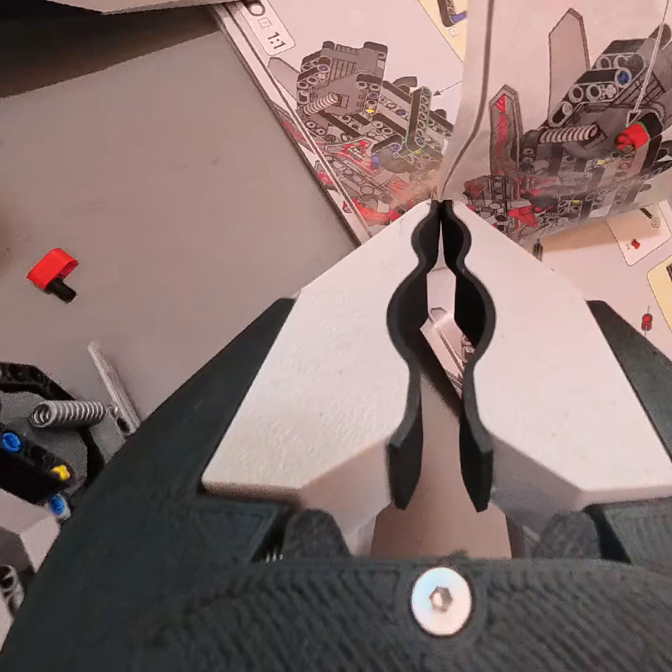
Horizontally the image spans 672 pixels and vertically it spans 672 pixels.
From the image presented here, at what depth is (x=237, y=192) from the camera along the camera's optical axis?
220 mm

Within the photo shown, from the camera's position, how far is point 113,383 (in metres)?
0.214

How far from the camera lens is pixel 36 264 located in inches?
8.77

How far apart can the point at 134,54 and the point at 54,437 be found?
6.13 inches

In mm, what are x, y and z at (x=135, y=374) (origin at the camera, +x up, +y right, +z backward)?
(-11, -74, -221)

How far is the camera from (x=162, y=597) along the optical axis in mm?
63

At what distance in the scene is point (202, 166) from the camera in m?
0.220

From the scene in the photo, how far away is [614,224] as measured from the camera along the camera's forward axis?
0.211 metres

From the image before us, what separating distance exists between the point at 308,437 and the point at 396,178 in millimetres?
160

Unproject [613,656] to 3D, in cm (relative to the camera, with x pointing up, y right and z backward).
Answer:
(-2.9, 2.6, -4.7)

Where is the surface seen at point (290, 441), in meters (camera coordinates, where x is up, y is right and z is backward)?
(-0.013, -0.005, -0.075)

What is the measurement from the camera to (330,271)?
0.340 ft

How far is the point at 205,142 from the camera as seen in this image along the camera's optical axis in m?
0.220

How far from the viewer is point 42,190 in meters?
0.223
